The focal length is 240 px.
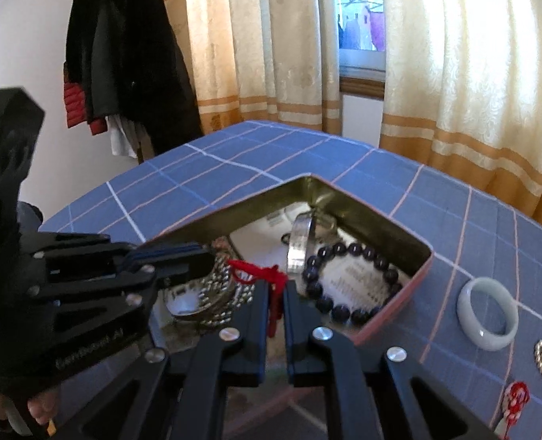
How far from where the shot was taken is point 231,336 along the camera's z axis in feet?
0.247

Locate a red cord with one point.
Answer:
(266, 272)

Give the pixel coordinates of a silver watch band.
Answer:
(300, 241)

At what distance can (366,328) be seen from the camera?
10.9cm

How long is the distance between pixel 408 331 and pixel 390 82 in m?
0.647

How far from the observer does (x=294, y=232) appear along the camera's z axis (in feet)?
0.681

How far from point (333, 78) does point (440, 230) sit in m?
0.666

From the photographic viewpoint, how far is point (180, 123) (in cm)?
95.3

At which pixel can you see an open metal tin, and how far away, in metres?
(373, 214), 0.188 metres

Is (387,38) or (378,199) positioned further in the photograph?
(387,38)

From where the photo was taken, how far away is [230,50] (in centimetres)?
84.3

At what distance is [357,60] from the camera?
69.8cm

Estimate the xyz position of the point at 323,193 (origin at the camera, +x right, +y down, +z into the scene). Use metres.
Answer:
(0.052, -0.026, 0.235)

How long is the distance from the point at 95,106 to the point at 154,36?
35.9 cm

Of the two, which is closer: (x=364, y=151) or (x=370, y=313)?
(x=370, y=313)

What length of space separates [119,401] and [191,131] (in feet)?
3.694

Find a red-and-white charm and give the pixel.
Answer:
(515, 402)

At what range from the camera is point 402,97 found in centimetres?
54.0

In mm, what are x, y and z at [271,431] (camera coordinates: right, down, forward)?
(0, 125, 101)

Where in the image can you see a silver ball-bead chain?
(222, 278)

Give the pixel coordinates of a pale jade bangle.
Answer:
[487, 318]

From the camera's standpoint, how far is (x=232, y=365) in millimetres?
67

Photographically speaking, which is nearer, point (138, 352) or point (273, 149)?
point (138, 352)
